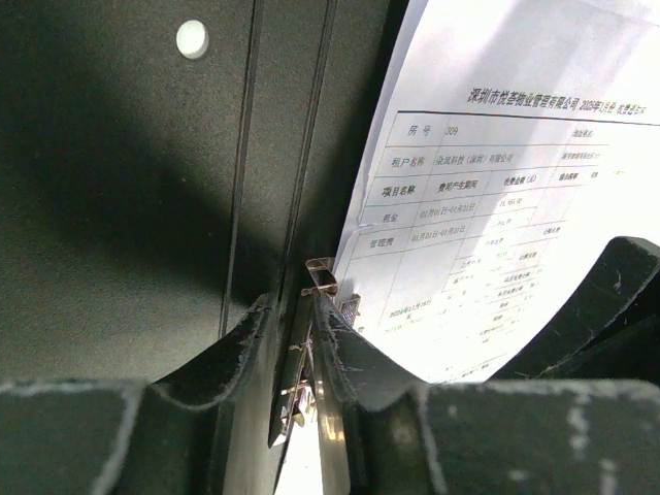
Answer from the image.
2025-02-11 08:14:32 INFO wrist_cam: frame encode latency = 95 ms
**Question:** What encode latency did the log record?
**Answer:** The log recorded an encode latency of 95 ms.

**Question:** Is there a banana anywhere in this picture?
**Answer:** No

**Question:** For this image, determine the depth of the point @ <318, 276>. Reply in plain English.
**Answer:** I'd estimate 6.0 inches.

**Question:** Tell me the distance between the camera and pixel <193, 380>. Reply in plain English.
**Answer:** It's about 3.0 inches away.

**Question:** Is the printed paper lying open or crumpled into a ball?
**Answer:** It is lying open, with its printed table showing.

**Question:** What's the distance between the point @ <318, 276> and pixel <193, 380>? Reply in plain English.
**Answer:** That's roughly 3.1 inches.

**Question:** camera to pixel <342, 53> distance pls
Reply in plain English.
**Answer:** That's 4.7 inches.

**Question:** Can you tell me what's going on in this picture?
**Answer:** Dark gripper fingers are reaching toward a shiny metal part at the edge of some white printed papers, next to a dark surface with grooves in it.

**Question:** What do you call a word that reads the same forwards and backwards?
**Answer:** It is called a palindrome.

